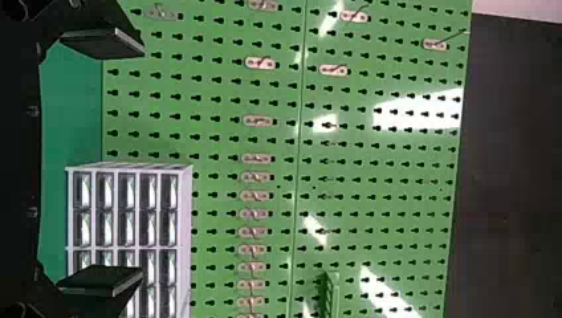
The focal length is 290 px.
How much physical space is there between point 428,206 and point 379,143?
0.250 meters

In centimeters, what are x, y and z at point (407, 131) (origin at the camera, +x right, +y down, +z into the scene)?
(37.0, -8.5, 82.8)

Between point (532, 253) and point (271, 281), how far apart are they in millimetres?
950

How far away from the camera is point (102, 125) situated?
69.6cm

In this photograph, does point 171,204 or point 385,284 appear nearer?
point 171,204

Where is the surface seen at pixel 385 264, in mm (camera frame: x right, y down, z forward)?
(317, 312, 861)

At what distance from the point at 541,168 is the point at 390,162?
1.974 ft

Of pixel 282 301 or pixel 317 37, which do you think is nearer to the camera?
pixel 317 37

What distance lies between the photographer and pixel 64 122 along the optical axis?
54.4cm

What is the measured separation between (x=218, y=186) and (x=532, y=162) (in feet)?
3.466

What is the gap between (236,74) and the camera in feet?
2.425

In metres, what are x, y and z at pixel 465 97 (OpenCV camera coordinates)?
(0.598, -0.205, 0.914)

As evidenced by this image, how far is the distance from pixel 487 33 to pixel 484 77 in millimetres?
136

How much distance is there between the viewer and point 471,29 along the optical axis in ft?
2.927

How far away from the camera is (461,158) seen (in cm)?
93.4

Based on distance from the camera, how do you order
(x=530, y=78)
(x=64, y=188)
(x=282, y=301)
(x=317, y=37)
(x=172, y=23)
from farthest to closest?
(x=530, y=78) → (x=282, y=301) → (x=317, y=37) → (x=172, y=23) → (x=64, y=188)

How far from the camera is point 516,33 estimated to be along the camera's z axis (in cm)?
91.8

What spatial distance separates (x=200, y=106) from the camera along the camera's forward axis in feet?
2.401

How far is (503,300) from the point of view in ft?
3.323

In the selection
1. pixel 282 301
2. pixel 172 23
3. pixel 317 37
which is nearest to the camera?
pixel 172 23

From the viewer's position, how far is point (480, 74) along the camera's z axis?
2.998 feet

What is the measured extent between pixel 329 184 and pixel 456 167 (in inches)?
15.91

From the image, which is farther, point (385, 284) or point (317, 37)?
point (385, 284)
